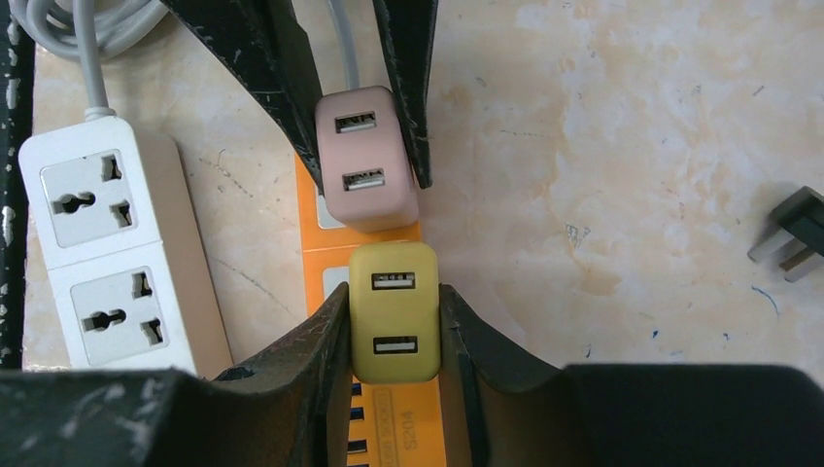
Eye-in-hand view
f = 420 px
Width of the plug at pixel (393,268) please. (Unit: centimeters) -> 2.5 centimeters
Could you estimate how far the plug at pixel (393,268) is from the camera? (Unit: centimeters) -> 11.9 centimeters
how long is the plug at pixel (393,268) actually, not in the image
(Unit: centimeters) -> 3.9 centimeters
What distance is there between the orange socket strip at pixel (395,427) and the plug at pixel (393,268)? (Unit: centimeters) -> 7.9 centimeters
